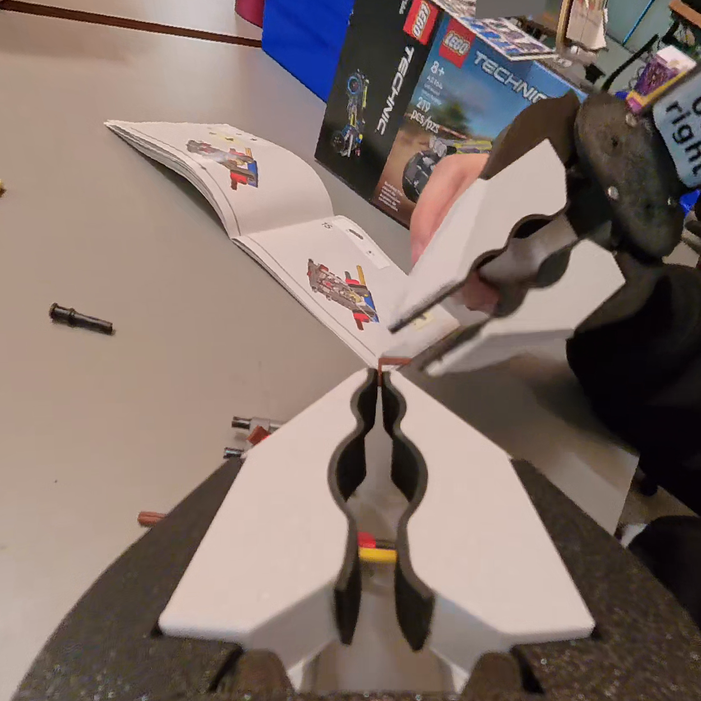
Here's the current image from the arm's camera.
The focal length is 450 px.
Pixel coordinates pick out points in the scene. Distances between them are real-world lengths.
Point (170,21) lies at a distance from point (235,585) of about 61.8cm.
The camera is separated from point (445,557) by 7.0cm.
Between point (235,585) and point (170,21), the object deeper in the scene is point (170,21).
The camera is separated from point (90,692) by 5.3cm.
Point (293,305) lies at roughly 28.8cm from the camera.
